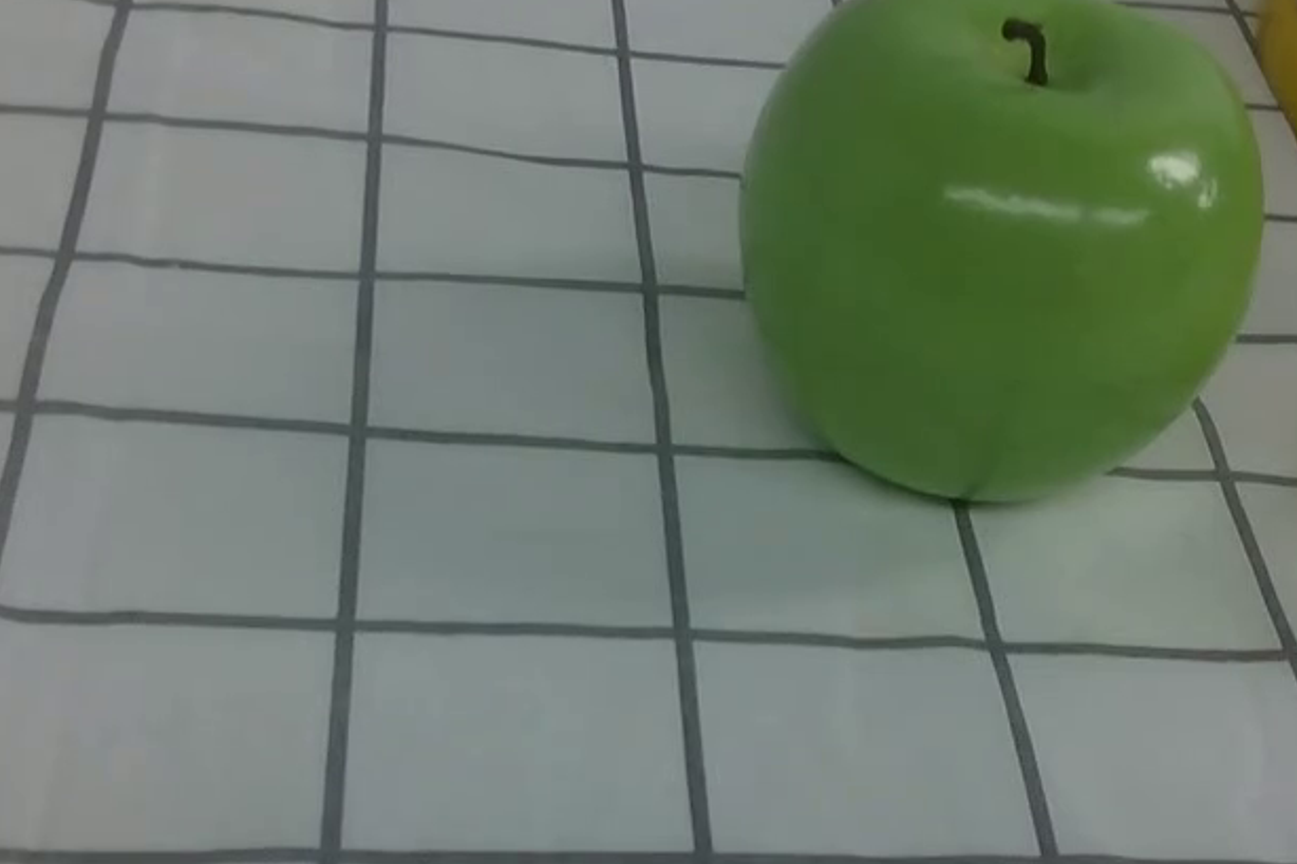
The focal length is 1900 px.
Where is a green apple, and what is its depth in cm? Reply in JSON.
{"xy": [1006, 184], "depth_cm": 25.9}
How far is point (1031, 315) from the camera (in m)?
0.27
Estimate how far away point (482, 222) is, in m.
0.33
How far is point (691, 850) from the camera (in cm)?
24.9
